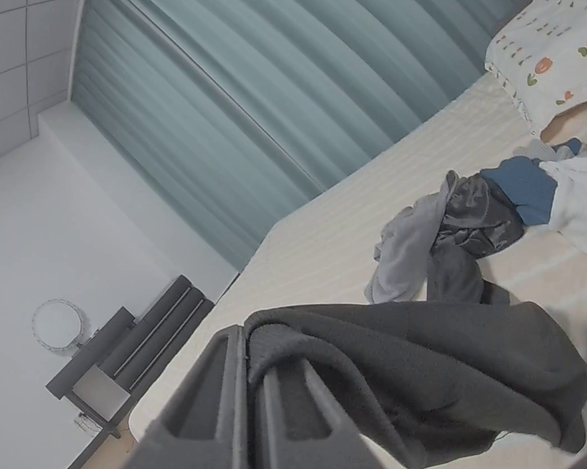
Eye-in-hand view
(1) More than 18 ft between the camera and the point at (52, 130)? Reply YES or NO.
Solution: NO.
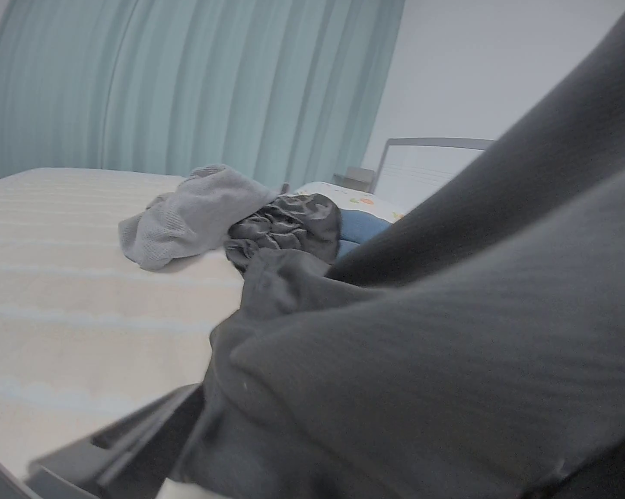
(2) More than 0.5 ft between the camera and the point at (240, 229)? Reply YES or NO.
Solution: YES.
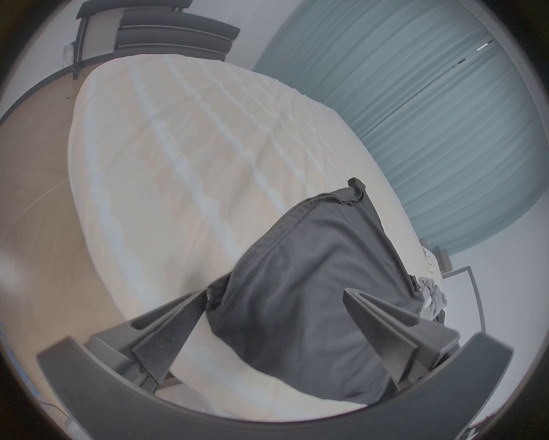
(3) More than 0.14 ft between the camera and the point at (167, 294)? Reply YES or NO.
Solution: YES.
